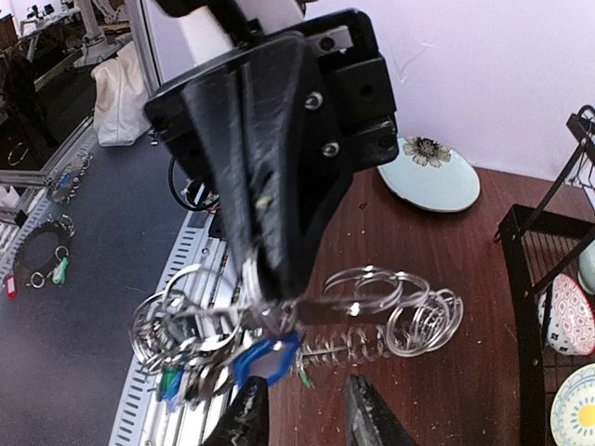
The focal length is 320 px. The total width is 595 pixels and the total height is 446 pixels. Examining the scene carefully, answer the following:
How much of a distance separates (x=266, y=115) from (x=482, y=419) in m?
0.408

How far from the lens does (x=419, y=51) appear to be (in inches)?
19.37

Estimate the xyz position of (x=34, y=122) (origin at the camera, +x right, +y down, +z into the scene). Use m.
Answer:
(-1.786, -0.656, 1.515)

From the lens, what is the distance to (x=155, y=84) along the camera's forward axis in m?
0.572

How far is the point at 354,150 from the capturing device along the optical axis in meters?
0.132

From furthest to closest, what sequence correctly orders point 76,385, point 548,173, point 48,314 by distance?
point 548,173, point 48,314, point 76,385

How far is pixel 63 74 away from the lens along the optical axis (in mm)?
2804

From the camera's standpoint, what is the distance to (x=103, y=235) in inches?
17.80

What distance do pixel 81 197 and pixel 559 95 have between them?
993 millimetres

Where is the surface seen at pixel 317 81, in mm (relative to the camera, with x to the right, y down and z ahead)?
(5, -47, 100)

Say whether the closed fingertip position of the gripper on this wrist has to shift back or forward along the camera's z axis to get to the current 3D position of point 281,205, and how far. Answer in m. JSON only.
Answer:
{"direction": "back", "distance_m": 0.020}

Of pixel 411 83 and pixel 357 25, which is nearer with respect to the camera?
pixel 357 25

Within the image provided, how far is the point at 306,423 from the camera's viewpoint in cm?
29.9

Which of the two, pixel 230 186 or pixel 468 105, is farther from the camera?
pixel 468 105

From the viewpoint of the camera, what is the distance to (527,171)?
624 mm

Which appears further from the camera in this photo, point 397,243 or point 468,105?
point 468,105

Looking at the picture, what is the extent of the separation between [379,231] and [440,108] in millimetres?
303

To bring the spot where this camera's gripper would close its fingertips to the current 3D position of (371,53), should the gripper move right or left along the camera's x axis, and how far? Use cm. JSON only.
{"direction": "right", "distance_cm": 2.6}

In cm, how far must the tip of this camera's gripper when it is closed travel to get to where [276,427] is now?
26.9

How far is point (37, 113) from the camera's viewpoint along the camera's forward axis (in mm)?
1493

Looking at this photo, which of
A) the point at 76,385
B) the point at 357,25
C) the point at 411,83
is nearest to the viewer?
the point at 357,25

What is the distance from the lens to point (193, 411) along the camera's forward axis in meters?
0.301

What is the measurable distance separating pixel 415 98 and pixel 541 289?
41.7 cm

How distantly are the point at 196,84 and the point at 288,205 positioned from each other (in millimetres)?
61

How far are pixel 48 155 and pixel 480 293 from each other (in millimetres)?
2484

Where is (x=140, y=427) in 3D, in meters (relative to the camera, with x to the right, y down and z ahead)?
(-0.187, 0.242, 0.279)

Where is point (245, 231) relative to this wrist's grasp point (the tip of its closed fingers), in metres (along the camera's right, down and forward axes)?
(-0.014, -0.052, -0.021)
